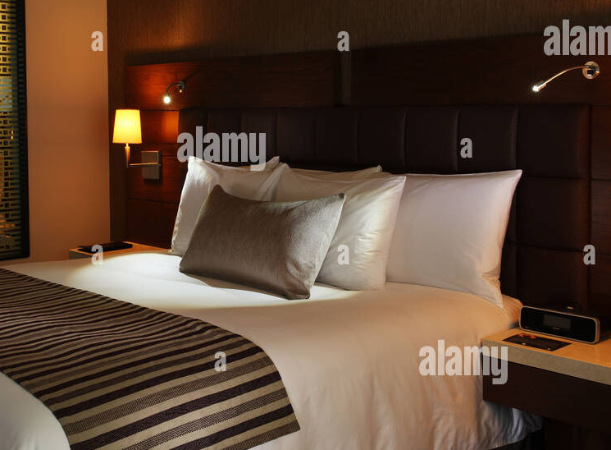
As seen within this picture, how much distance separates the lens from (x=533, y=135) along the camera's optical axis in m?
3.15

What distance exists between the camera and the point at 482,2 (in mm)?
3378

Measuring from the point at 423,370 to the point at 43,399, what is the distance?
3.98ft

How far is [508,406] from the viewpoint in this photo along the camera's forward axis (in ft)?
9.31

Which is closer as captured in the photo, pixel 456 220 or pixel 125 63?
pixel 456 220

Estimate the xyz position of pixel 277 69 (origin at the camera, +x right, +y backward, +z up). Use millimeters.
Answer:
(-129, -4054, 716)

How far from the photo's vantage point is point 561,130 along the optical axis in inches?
121

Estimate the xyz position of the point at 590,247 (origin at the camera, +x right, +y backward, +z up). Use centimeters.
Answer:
(95, -307, -7)

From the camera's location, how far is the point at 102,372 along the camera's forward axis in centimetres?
218

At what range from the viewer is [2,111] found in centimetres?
473

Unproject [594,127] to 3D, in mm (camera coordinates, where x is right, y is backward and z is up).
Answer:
(952, -3025, 324)

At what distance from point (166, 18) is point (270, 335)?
8.80 ft

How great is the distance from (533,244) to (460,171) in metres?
0.39

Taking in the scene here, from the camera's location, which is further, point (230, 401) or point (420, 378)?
point (420, 378)

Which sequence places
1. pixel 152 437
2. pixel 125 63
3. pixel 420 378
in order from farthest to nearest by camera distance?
pixel 125 63 → pixel 420 378 → pixel 152 437

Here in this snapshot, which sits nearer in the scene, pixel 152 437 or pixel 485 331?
pixel 152 437

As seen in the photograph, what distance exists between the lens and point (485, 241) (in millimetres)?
3093

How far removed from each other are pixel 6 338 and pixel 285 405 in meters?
0.82

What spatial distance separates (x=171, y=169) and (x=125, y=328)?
214 cm

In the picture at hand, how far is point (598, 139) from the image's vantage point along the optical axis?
3.02 meters

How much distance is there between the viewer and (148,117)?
15.6 feet

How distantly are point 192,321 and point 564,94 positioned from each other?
150 cm

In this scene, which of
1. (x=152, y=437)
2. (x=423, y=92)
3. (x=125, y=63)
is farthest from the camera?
(x=125, y=63)
